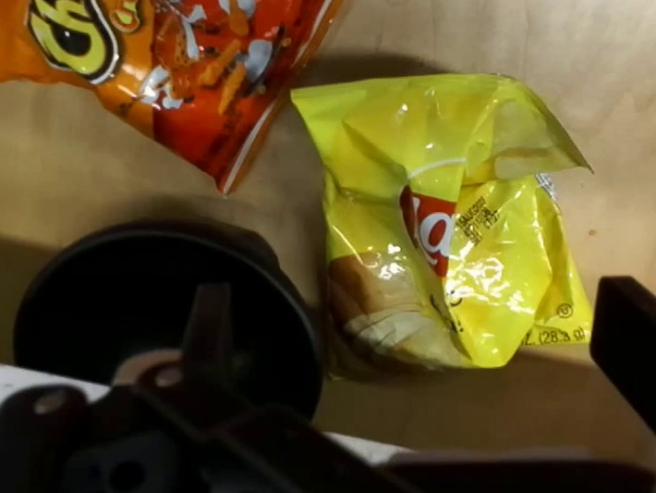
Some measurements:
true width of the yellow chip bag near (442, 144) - 0.10 meters
